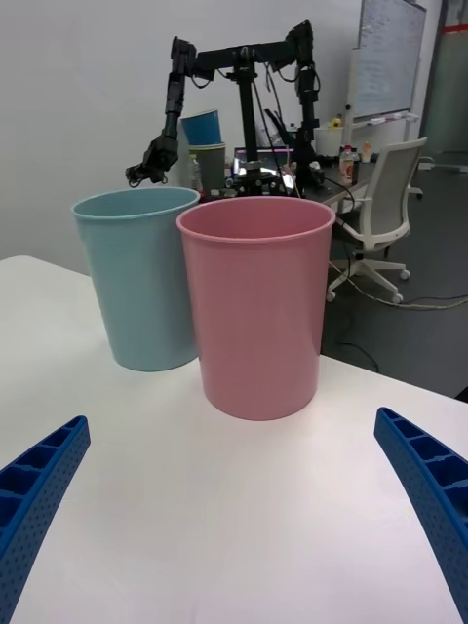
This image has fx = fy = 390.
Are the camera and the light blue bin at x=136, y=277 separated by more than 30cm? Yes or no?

yes

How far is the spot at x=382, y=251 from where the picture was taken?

approximately 317.0cm

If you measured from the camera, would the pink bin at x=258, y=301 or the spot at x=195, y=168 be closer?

the pink bin at x=258, y=301

